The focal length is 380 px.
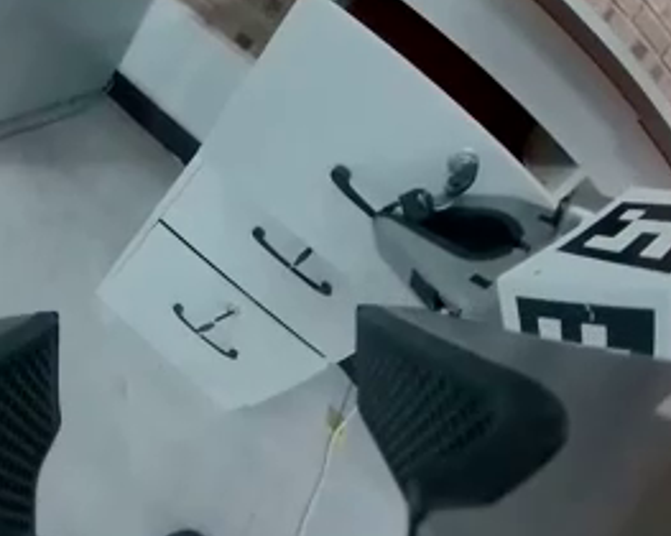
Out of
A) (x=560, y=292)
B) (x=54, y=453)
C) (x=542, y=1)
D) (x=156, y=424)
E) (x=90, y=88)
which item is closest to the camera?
(x=560, y=292)

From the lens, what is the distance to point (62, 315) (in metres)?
0.555

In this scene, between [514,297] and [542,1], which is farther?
[542,1]

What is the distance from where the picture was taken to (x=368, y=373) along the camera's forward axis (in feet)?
0.345

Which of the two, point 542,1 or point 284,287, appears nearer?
point 542,1

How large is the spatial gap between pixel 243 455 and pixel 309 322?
1.128 ft

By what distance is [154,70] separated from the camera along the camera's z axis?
2.746 ft

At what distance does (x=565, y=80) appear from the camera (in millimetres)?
330

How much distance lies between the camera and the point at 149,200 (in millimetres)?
821

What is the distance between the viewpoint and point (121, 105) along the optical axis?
2.910ft

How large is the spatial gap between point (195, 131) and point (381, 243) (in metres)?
0.842

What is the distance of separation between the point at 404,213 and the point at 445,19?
197 millimetres

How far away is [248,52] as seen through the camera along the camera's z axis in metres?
0.838

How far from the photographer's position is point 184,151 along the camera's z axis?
0.957 m

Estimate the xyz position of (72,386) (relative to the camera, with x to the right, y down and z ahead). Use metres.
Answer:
(-0.376, 0.209, 0.521)

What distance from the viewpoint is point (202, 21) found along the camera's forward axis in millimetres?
792

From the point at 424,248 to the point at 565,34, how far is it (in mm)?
259

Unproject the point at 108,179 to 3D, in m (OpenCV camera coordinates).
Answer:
(-0.505, -0.174, 0.754)

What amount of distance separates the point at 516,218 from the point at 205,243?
1.159 ft

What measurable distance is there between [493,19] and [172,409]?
0.700 meters

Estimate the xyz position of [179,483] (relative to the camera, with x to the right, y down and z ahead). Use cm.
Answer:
(-21.7, 35.4, 58.5)

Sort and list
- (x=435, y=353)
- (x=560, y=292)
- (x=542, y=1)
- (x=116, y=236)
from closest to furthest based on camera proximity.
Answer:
(x=435, y=353) < (x=560, y=292) < (x=542, y=1) < (x=116, y=236)

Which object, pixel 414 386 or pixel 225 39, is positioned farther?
pixel 225 39
